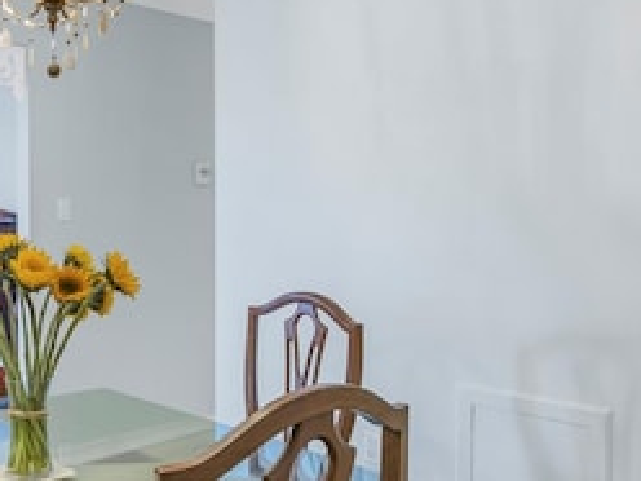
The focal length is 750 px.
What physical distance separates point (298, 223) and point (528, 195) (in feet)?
2.79

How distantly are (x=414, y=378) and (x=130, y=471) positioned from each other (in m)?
1.20

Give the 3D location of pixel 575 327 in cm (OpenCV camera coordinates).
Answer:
(65, 24, 225)

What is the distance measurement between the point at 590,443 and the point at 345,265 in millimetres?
927

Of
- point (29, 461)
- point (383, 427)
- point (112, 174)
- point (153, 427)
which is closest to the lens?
point (383, 427)

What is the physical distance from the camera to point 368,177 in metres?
2.67

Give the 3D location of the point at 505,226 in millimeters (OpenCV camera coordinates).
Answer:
(504, -40, 2368)

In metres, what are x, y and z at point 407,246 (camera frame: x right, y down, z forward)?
(0.25, 0.02, 2.58)

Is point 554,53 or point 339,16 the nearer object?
point 554,53

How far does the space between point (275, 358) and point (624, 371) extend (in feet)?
3.99

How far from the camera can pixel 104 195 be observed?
3.61 metres

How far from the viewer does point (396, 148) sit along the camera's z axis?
2.59 meters

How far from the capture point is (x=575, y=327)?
225 centimetres

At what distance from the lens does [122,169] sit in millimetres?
3696

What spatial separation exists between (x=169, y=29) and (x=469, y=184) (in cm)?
215

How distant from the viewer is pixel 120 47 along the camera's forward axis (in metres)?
3.66

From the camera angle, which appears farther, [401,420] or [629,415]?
[629,415]

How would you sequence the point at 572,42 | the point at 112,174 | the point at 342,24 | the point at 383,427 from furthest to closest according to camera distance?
1. the point at 112,174
2. the point at 342,24
3. the point at 572,42
4. the point at 383,427

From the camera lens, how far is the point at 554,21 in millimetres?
2281

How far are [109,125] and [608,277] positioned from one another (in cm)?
238

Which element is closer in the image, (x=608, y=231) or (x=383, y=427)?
(x=383, y=427)

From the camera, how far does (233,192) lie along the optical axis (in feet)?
10.1

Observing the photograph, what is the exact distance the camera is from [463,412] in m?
2.43
